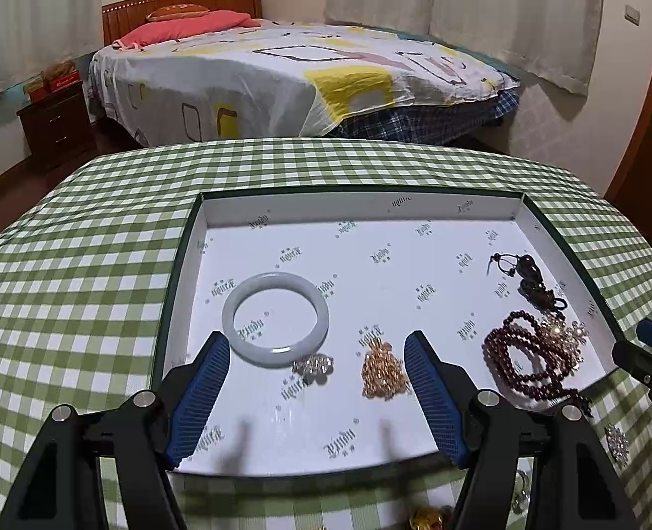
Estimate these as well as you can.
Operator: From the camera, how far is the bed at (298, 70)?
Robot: Looks like 0.441 m.
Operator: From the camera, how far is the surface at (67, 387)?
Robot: Looks like 0.145 m.
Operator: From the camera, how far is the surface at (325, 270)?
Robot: Looks like 0.236 m.
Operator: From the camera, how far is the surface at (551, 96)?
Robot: Looks like 1.106 m.
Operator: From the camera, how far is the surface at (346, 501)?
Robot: Looks like 0.127 m.
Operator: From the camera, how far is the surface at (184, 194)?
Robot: Looks like 0.320 m.
